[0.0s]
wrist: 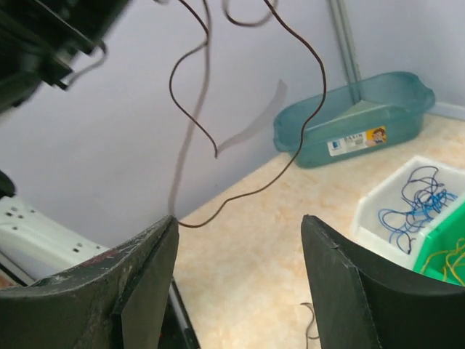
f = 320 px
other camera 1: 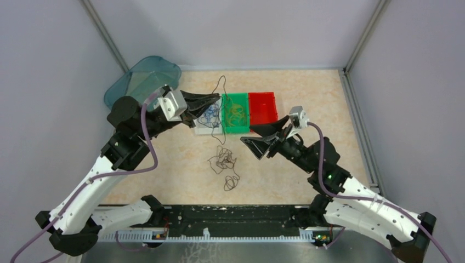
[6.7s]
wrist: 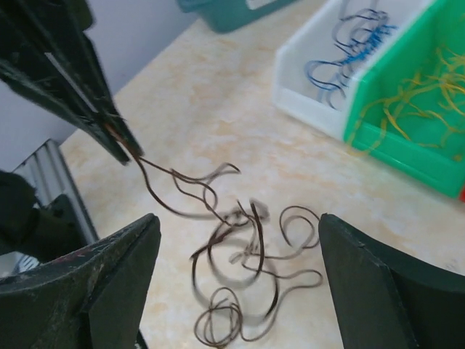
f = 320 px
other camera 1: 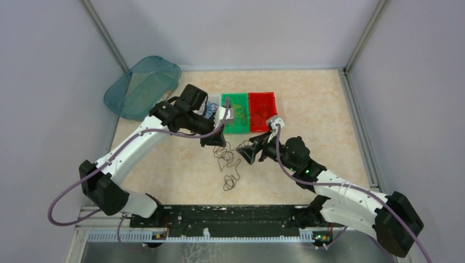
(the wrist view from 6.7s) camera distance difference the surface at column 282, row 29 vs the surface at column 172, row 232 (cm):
12
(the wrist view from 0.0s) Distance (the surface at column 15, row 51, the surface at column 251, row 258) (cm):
49
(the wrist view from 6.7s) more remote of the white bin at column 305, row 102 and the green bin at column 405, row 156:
white bin
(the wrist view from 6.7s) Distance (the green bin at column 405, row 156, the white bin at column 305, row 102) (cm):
13
